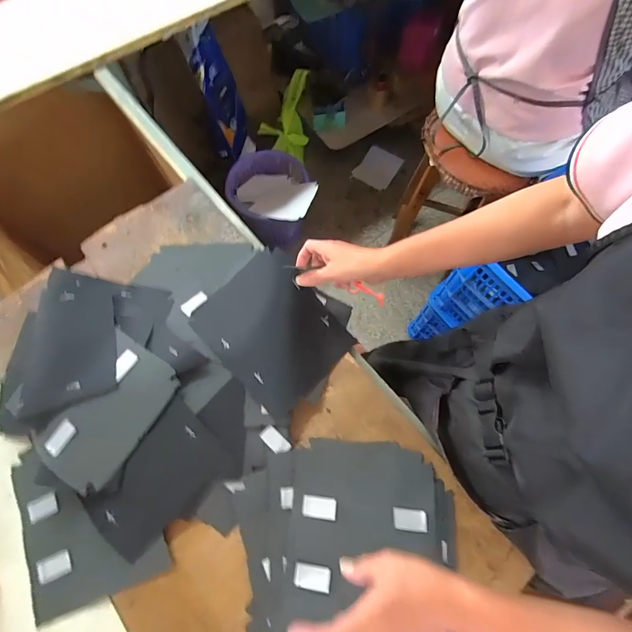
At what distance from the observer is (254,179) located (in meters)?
1.338

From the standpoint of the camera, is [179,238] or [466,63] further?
[466,63]

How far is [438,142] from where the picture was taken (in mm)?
835

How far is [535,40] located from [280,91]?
1.279 metres

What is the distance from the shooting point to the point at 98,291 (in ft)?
1.705

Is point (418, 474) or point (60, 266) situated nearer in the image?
point (418, 474)

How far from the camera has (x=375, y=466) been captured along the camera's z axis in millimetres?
438

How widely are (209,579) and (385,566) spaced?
210 mm

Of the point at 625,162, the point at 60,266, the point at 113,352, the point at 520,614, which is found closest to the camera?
the point at 625,162

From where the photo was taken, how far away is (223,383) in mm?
452

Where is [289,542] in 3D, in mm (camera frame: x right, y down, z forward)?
(-30, 256, 400)

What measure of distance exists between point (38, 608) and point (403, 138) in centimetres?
182.2

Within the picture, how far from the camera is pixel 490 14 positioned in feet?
1.998

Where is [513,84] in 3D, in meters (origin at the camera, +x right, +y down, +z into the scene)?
(0.359, -0.421, 0.642)

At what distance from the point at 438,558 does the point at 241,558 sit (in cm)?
22.3

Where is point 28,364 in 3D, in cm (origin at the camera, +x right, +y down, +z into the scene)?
(-37.7, 6.4, 46.2)

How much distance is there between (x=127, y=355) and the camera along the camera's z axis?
0.454 meters

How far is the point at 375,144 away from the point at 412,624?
1728 millimetres

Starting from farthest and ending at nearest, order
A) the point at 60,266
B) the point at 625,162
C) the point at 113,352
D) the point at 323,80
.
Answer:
the point at 323,80, the point at 60,266, the point at 113,352, the point at 625,162

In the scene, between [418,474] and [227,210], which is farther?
[227,210]

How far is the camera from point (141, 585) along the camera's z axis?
0.405 meters

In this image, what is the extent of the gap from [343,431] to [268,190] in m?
1.058

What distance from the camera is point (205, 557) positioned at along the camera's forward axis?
0.407 metres
